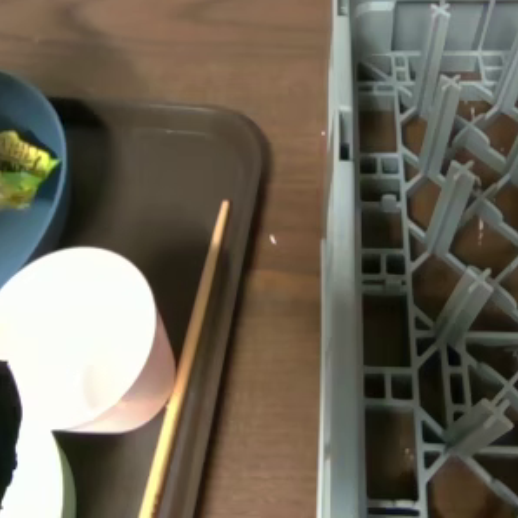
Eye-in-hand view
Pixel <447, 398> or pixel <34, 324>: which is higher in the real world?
Pixel <34, 324>
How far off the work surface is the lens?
30.8 centimetres
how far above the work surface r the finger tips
20.9 centimetres
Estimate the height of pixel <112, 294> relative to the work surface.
8.5 centimetres
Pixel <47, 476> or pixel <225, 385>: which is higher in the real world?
Pixel <47, 476>
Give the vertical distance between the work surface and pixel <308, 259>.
0.0 centimetres
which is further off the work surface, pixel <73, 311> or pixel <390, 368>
Pixel <73, 311>
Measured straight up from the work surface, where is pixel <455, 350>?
1.7 centimetres
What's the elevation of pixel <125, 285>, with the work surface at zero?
8.5 centimetres
